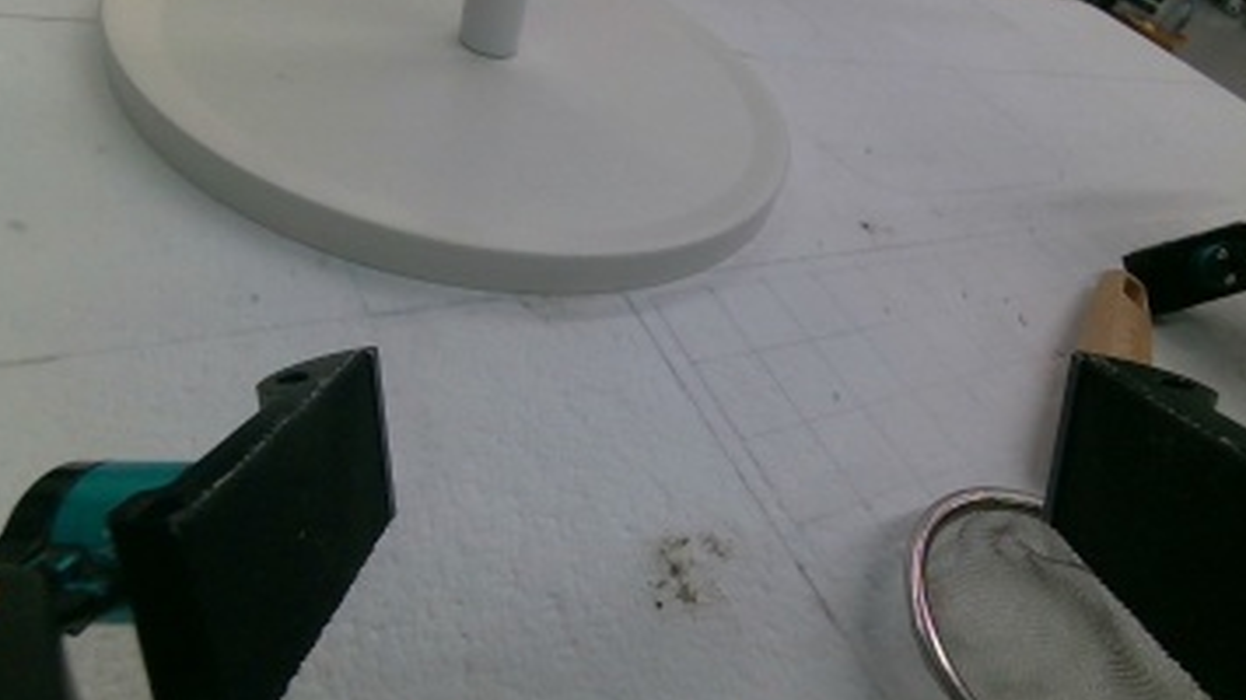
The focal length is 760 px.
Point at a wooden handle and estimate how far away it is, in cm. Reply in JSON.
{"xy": [1114, 323], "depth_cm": 23.6}
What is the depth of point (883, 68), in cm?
38.0
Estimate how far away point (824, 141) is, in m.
0.300
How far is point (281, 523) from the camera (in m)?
0.070
